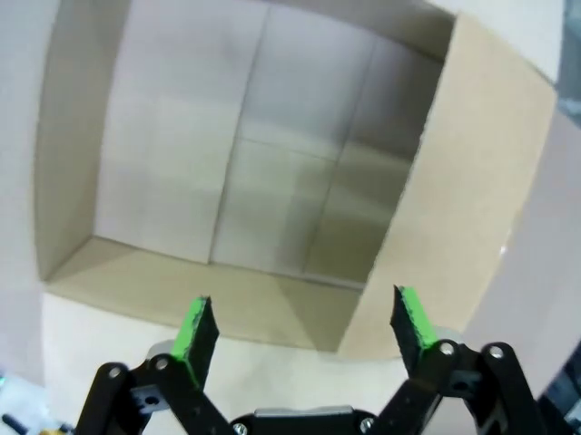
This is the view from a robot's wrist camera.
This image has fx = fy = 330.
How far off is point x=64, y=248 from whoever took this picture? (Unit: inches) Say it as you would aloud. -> nine inches
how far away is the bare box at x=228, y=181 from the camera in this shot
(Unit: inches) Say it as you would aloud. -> eleven inches
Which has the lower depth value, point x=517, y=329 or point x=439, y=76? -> point x=439, y=76
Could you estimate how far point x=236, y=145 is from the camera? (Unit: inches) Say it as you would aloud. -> eleven inches
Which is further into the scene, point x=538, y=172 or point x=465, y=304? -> point x=538, y=172
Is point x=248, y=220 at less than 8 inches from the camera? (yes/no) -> no
